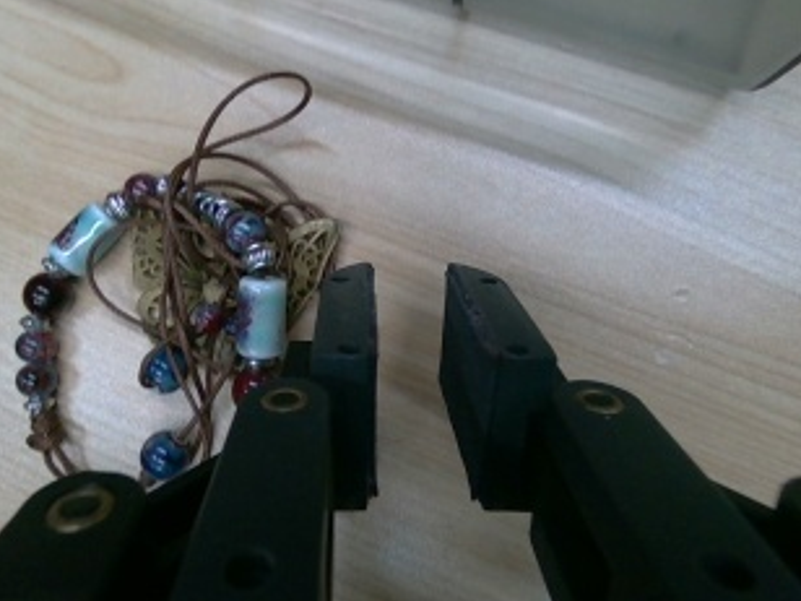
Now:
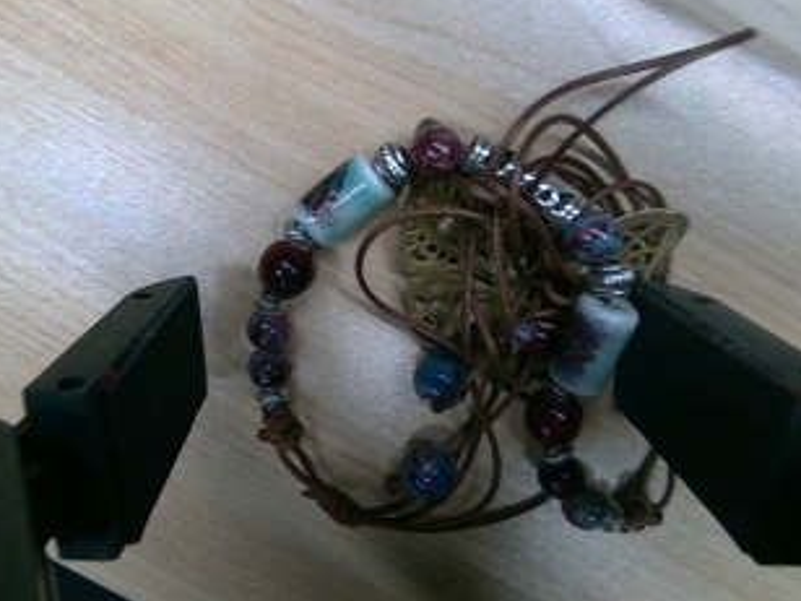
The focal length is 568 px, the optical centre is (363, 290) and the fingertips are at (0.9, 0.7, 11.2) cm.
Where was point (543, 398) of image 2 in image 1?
[243, 373]
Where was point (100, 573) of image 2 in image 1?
out of view
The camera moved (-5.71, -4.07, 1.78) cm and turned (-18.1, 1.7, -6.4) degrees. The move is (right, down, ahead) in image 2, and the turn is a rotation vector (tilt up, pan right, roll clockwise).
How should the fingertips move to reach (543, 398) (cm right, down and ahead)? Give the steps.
In image 1: (243, 373)
Lens distortion: small
Without the rotation = (243, 373) rotated by (18.1, -1.7, 6.4) degrees = (226, 177)
Shift in x = 226 - 543 = -317 px
Pixels from centre = 226 - 363 = -137 px
Depth = (focal length * move right - pixels from centre * move ahead) / shift = (568 * (-5.71) - (-137) * 1.78) / (-317) = (-3243.28 - (-243.86)) / (-317) = -2999.42 / (-317) = 9.5 cm
Right of the camera = (x - centre x) * depth / focal length = (543 - 363) * 9.5 / 568 = 3.0 cm
Down from the camera = (y - centre y) * depth / focal length = (398 - 290) * 9.5 / 568 = 1.8 cm
From the fingertips = (right, down, depth) - fingertips = (3.0, 1.8, 9.5) - (0.9, 0.7, 11.2) = (2.1, 1.1, -1.7) cm
Between the fingers? maybe
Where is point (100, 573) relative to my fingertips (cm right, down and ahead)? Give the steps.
In image 1: out of view, so can't triangulate
Estimated depth ~ 11.8 cm
Right of the camera = (x - centre x) * depth / focal length = (100 - 363) * 11.8 / 568 = -5.5 cm
Down from the camera = (y - centre y) * depth / focal length = (573 - 290) * 11.8 / 568 = 5.9 cm
From the fingertips = (right, down, depth) - fingertips = (-5.5, 5.9, 11.8) - (0.9, 0.7, 11.2) = (-6.4, 5.2, 0.6) cm
Between the fingers? no
